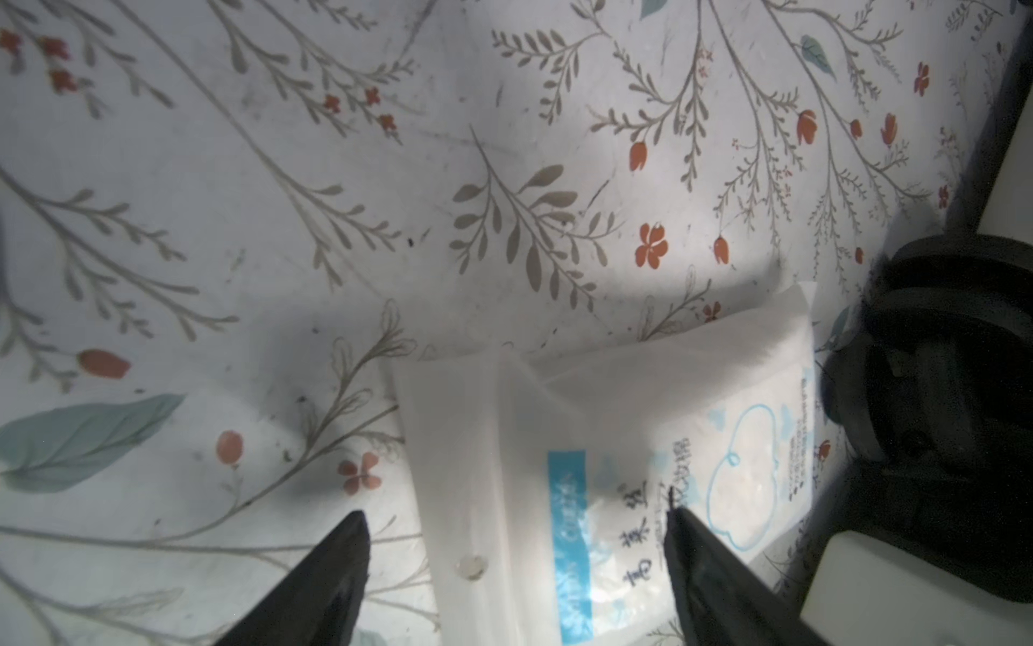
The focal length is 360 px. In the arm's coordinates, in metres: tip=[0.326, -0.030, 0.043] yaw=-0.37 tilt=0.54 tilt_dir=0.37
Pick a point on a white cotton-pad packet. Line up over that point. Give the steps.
White cotton-pad packet: pixel (565, 478)
Where the gripper would land: (514, 532)
Error right in the image ~ 0.012 m
Error up in the image ~ 0.013 m
Image right, in the arm's axes = (cos(yaw), sin(yaw)) = (cos(-0.37), sin(-0.37)) = (0.932, -0.362)
Image up, in the arm's axes = (-sin(yaw), cos(yaw)) = (0.362, 0.932)
Move = error right * image right + error up * image up = 0.012 * (0.932, -0.362) + 0.013 * (0.362, 0.932) = (0.016, 0.008) m
New position = tip + move = (0.326, -0.030) + (0.016, 0.008) = (0.342, -0.022) m
Distance to move = sqrt(0.016**2 + 0.008**2) = 0.018 m
Lined up before the move (within 0.02 m)? 0.018 < 0.02, so yes
